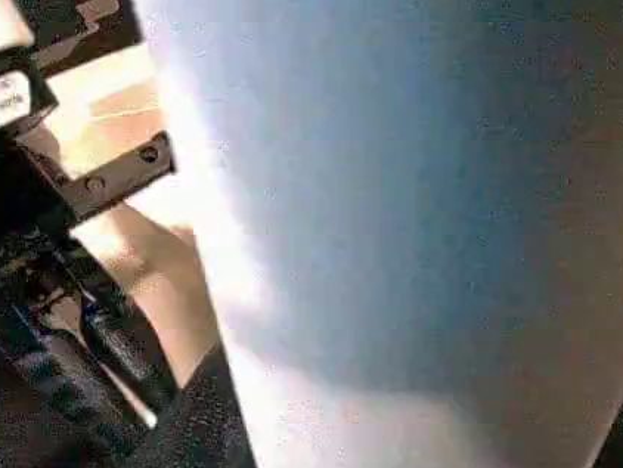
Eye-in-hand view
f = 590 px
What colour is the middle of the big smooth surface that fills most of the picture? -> It is a greyish blue.
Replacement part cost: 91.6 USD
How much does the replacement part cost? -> 91.6 USD
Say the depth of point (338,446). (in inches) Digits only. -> 2.3
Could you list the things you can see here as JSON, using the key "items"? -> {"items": ["large smooth panel-like surface", "dark mechanical parts", "flat bar with holes", "pale brightly lit surface", "dark textured area"]}
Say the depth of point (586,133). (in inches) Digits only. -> 1.5
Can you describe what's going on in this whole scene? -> A large, smooth, panel-like surface fills most of the view, close to the camera and partly in shadow. On the left are dark mechanical parts, including a flat bar with holes, in front of a brightly lit pale surface. The picture is grainy and a bit blurry.
